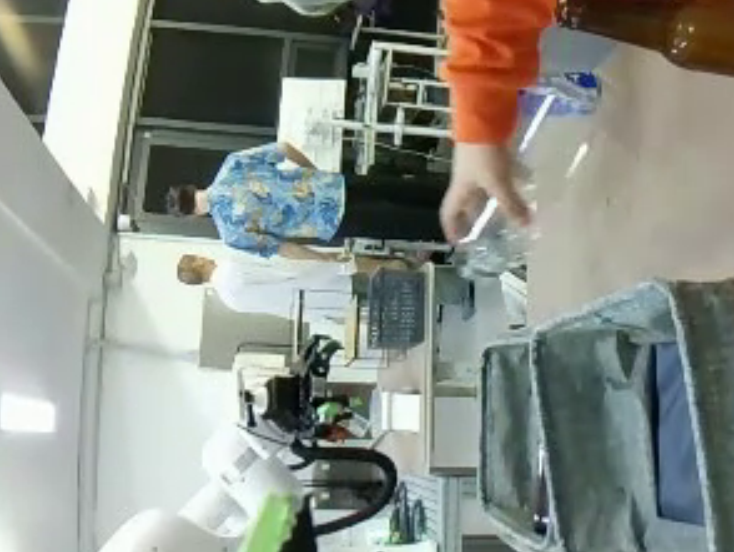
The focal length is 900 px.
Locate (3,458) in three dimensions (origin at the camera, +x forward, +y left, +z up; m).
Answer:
(4.073, 1.782, -0.872)

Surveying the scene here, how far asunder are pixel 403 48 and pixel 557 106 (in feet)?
13.83

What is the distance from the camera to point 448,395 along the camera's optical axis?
9.051 feet

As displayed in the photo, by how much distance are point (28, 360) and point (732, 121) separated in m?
4.40

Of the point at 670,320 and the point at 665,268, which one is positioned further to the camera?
the point at 665,268

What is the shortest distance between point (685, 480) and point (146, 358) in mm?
5407

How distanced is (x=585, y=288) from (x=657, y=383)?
0.25m

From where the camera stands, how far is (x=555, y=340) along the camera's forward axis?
2.591 ft

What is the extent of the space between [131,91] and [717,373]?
5.94 m

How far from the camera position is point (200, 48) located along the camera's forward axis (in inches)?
241.69

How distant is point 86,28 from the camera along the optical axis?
586.4 centimetres

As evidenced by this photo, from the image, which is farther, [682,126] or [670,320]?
[682,126]

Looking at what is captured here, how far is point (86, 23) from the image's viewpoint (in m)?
5.87

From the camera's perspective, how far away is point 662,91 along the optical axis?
31.70 inches

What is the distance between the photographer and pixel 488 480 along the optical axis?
110.8cm

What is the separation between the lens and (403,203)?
4.18 m

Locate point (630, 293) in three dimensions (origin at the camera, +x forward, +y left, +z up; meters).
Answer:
(0.583, -0.175, -0.012)

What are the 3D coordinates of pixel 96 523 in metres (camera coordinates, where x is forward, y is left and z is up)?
(5.637, 1.829, -1.611)

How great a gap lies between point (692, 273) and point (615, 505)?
0.22m

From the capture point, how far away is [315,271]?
15.159 feet
